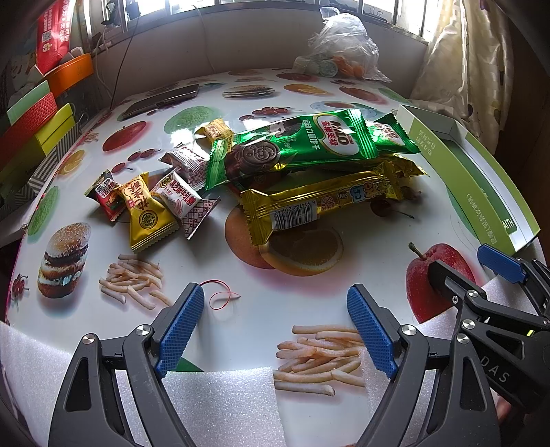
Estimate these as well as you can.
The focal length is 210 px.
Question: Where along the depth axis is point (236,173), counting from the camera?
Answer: 14.7 cm.

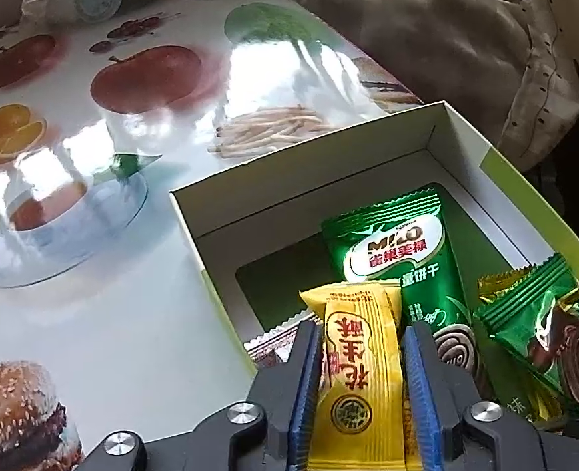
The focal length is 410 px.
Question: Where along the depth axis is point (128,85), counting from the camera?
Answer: 25.5 cm.

